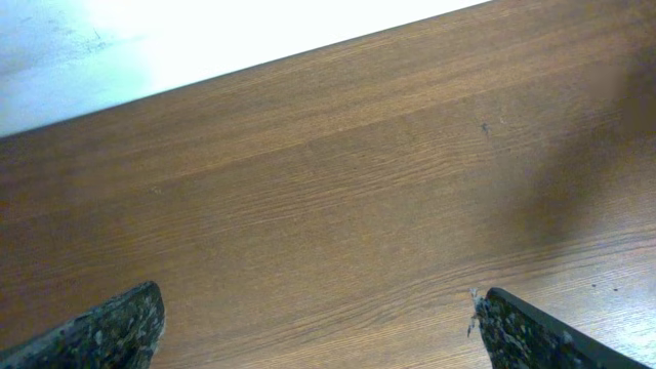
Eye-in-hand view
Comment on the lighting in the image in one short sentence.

The area at the top is very bright and washed out, while the wooden surface is darker with a soft shadow on the right.

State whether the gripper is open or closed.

It is open.

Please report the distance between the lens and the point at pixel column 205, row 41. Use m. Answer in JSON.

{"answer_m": 0.467}

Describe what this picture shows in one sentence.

A brown wood-grain surface with nothing on it fills most of the view, with a bright white and pale blue area beyond its edge at the upper left and two dark gripper fingers at the bottom corners.

